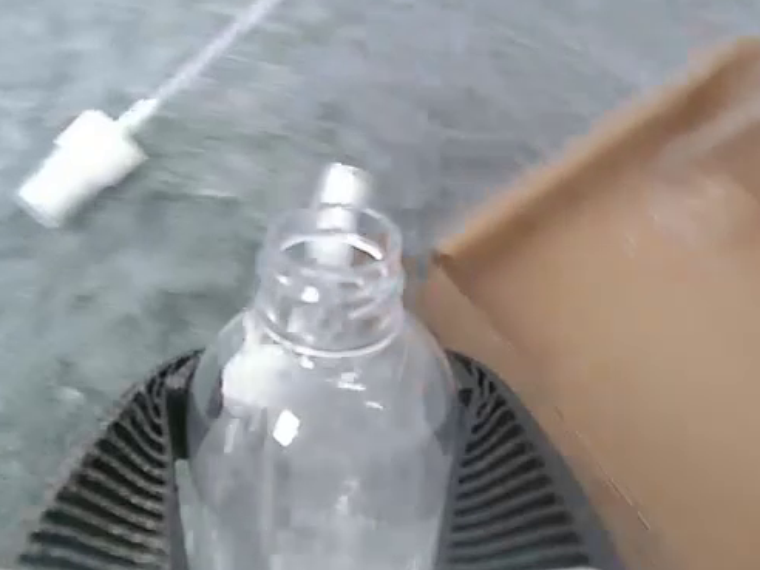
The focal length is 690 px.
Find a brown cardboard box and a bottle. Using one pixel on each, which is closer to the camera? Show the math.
Brown cardboard box: pixel (644, 288), depth ≈ 27.0 cm
Bottle: pixel (322, 416), depth ≈ 11.3 cm
Depths: 11.3 < 27.0
Closer to the camera: bottle
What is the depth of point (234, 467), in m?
0.111
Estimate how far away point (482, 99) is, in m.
0.285
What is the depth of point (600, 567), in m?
0.080
